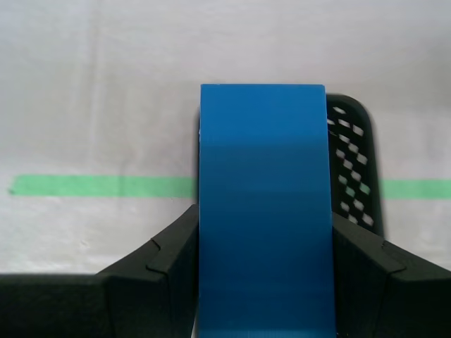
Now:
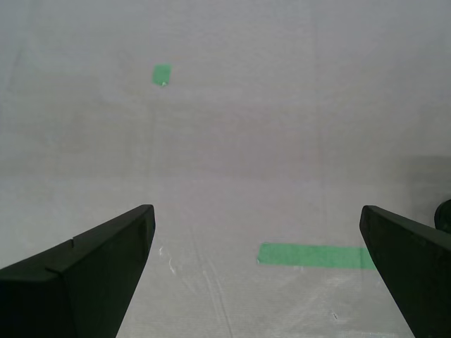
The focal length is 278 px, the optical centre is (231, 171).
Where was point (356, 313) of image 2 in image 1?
[108, 240]
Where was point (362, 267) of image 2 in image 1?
[121, 195]
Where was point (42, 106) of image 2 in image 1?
out of view
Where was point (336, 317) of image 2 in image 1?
[87, 245]
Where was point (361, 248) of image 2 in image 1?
[121, 176]
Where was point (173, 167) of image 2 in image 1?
out of view
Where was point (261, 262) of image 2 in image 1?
[13, 193]
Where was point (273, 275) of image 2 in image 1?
[25, 206]
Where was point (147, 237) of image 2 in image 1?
on the gripper
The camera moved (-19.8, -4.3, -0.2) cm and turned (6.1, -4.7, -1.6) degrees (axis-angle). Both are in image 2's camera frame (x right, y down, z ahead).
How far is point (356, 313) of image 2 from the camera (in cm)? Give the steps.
Same point in image 1: (108, 240)
Lens distortion: small
Corrected for the turn = (108, 240) rotated by (-6.1, 4.7, 1.6) degrees = (129, 266)
Shift in x = 129 - 356 = -227 px
Pixels from centre = 129 - 231 = -102 px
Depth = (focal length * move right - pixels from centre * move ahead) / shift = (278 * (-19.8) - (-102) * (-0.2)) / (-227) = (-5504.4 - 20.4) / (-227) = -5524.8 / (-227) = 24.3 cm
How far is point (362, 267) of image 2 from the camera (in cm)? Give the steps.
Same point in image 1: (121, 195)
Lens distortion: small
Corrected for the turn = (121, 195) rotated by (-6.1, 4.7, 1.6) degrees = (144, 221)
Shift in x = 144 - 362 = -218 px
Pixels from centre = 144 - 231 = -87 px
Depth = (focal length * move right - pixels from centre * move ahead) / shift = (278 * (-19.8) - (-87) * (-0.2)) / (-218) = (-5504.4 - 17.4) / (-218) = -5521.8 / (-218) = 25.3 cm
